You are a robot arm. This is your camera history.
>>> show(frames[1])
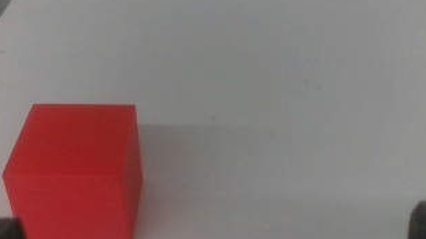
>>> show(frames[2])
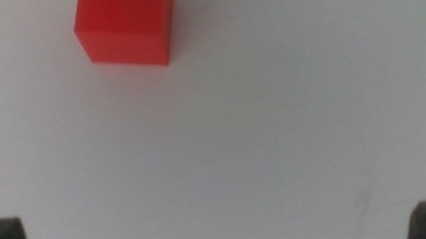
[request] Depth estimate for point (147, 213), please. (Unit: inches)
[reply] 14.6 inches
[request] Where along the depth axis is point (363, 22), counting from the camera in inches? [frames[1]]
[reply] 18.4 inches
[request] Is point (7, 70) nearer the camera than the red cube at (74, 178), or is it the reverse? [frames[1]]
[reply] the red cube at (74, 178)
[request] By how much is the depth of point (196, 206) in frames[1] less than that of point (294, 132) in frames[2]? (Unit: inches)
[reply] 2.3 inches
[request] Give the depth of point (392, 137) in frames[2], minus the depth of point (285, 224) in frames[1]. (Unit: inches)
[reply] 2.6 inches
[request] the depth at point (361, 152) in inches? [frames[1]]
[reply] 13.8 inches
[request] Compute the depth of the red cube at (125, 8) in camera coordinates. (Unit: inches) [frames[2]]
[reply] 13.6 inches
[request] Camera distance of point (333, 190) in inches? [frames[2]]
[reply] 14.6 inches
